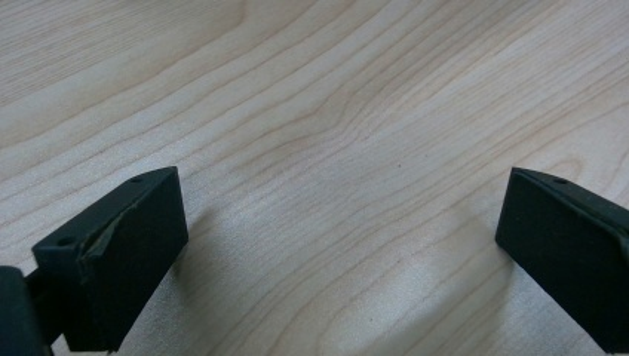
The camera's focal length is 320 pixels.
**Question:** Which sits in front relative to the camera, the spot at [344, 71] or the spot at [499, 289]?
**Answer:** the spot at [499, 289]

**Question:** How far off is the spot at [273, 267] from whoever took this picture? Report lengths in cm.
**Answer:** 11.6 cm

**Question:** Of the spot at [281, 279] and the spot at [389, 155], which lies nearer to the camera?
**Answer:** the spot at [281, 279]

**Question:** Distance, the spot at [499, 289] to the spot at [273, 267]? Report lengths in cm.
**Answer:** 8.1 cm

**Question:** Give me the range from the camera to the spot at [515, 43]. Report lengths in cm.
**Answer:** 16.0 cm

